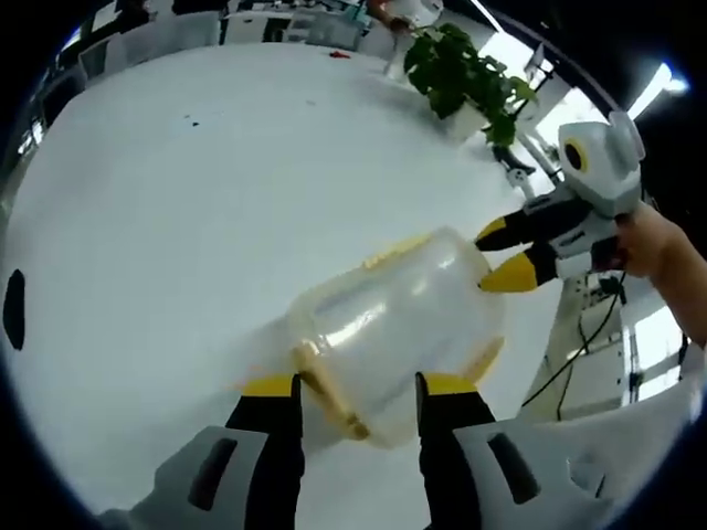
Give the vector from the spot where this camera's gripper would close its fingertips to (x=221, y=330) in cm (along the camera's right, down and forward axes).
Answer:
(-10.6, 0.0, 3.2)

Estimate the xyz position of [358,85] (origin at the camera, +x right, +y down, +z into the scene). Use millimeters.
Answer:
(-2, -457, 467)

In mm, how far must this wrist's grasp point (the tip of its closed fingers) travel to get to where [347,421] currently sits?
37

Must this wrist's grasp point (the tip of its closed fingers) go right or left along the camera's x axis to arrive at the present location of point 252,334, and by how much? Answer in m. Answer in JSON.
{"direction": "left", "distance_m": 0.082}

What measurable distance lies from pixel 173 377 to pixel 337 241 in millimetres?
198

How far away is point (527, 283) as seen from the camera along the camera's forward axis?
141mm

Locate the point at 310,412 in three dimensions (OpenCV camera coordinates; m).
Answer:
(-0.038, 0.115, 0.156)

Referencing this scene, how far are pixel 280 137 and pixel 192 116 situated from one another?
0.521 feet

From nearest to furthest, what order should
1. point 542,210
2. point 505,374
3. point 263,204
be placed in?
point 542,210 < point 263,204 < point 505,374

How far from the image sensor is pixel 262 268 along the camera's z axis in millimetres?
192

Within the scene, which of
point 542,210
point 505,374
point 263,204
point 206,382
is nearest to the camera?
point 206,382

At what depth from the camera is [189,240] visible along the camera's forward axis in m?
0.172

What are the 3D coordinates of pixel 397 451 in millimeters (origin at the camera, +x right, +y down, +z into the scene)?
(34, 169, 162)

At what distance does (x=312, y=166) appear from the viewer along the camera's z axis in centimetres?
26.8

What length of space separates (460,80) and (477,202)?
29.5cm

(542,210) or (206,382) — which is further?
(542,210)

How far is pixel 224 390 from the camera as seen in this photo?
0.449 ft

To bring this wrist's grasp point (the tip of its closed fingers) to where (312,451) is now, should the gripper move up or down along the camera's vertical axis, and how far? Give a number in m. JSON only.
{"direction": "down", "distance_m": 0.096}

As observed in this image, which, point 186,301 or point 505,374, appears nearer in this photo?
point 186,301

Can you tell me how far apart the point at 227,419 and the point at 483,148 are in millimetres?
851

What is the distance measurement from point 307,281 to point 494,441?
0.184 meters

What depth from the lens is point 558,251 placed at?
128 mm

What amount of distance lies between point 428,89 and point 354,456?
0.725 metres

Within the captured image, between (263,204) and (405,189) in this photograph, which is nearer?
(263,204)

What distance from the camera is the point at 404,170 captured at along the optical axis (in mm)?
342

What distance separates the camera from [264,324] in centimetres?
17.3

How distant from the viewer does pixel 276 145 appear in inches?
10.36
